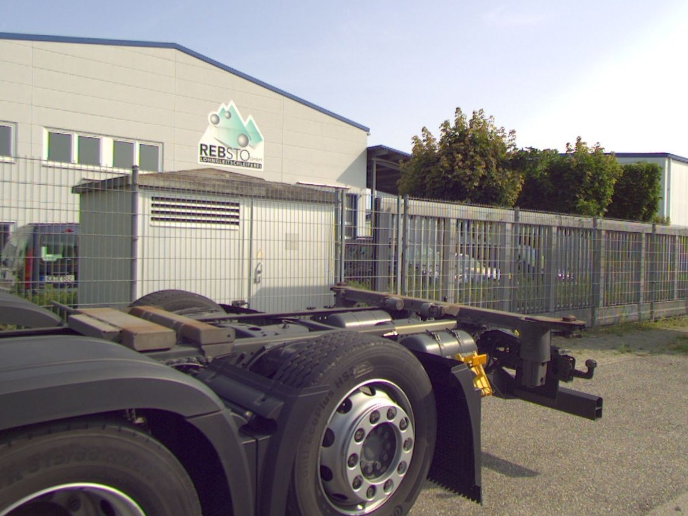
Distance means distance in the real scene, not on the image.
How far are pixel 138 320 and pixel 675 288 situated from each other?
546 inches

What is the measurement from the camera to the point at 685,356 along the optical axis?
8.52 meters

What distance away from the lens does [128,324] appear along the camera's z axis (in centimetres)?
338

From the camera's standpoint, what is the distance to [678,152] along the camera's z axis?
3558cm

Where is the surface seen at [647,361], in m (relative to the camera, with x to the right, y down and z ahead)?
(4.06, 1.33, 7.90)

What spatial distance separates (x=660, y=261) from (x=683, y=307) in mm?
1507

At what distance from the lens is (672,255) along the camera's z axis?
1341 centimetres

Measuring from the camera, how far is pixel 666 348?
9091mm

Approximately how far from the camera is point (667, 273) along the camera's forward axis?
1334 cm

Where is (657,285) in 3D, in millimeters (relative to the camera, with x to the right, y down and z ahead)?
(6823, 583, 12845)

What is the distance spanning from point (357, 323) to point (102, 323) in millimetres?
1830

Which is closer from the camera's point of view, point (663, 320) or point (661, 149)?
point (663, 320)

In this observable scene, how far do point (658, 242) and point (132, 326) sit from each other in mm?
12107

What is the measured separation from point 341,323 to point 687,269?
42.3 ft

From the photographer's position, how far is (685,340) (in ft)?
32.3

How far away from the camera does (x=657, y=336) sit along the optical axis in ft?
33.9

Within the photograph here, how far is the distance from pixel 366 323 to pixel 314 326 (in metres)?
0.40

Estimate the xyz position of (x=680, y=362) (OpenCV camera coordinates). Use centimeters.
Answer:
(450, 134, 789)

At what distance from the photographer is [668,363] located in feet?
25.7

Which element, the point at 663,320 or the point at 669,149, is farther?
the point at 669,149
